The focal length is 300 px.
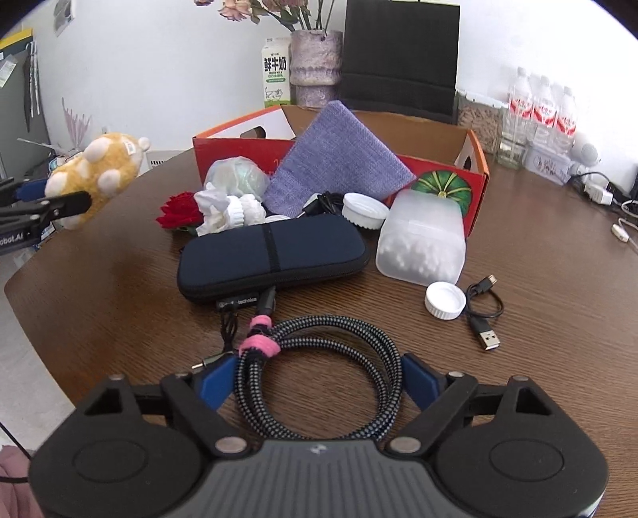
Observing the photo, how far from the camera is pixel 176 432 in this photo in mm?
56

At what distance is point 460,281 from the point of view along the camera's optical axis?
222 millimetres

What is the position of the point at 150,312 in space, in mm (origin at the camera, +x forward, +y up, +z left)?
(201, -20, 131)

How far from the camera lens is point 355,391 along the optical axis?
0.159 meters

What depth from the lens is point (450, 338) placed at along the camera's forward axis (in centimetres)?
18.3

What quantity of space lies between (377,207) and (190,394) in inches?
8.47

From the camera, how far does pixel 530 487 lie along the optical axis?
0.114 ft

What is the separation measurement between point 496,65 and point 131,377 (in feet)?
2.727

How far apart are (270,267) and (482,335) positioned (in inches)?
5.87

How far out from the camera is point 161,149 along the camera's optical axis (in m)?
1.062

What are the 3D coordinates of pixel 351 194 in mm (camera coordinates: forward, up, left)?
(253, 82, -28)

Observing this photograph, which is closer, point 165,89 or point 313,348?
point 313,348

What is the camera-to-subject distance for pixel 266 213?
0.961 ft

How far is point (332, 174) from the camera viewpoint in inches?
10.51

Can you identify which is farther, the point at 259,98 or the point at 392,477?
the point at 259,98

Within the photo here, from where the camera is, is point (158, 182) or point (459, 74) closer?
point (158, 182)

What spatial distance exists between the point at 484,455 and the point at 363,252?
0.173 m

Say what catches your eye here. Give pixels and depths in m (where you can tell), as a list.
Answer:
- coiled black-and-white braided cable (327, 366)
- navy zip case (271, 255): 0.200 m
- open red cardboard box (474, 179): 0.222 m
